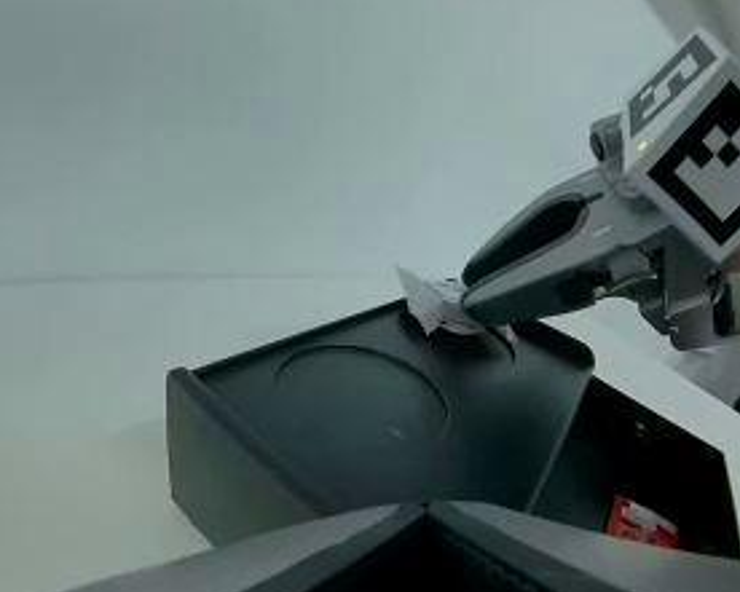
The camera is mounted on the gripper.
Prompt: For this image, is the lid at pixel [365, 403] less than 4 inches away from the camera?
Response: no

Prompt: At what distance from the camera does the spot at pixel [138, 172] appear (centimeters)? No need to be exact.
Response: Approximately 33 centimeters.

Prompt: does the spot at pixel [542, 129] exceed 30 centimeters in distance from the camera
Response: yes

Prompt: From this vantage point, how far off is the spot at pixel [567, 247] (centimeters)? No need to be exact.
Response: It's about 19 centimeters away.

